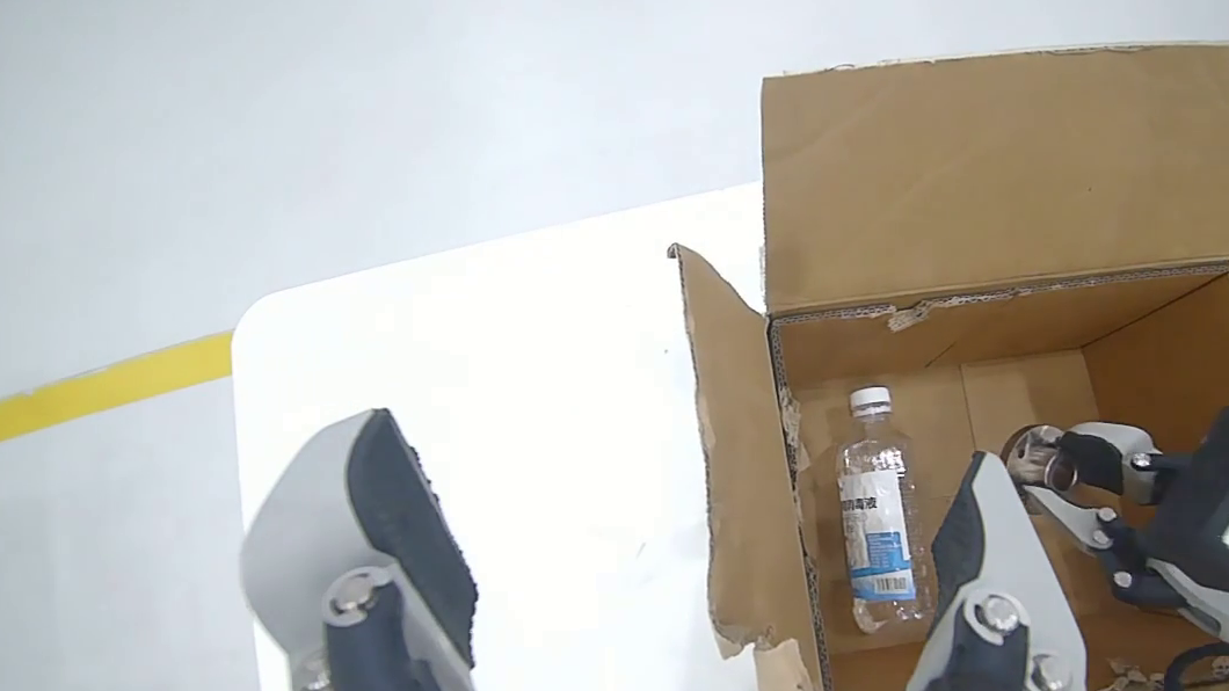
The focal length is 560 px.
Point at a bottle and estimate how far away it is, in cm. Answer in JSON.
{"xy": [892, 579], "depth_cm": 38.7}
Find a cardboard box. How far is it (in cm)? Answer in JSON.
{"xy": [1005, 239], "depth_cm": 30.3}
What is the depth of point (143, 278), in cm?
117.2
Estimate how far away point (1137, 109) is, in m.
0.26
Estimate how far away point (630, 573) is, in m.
0.46
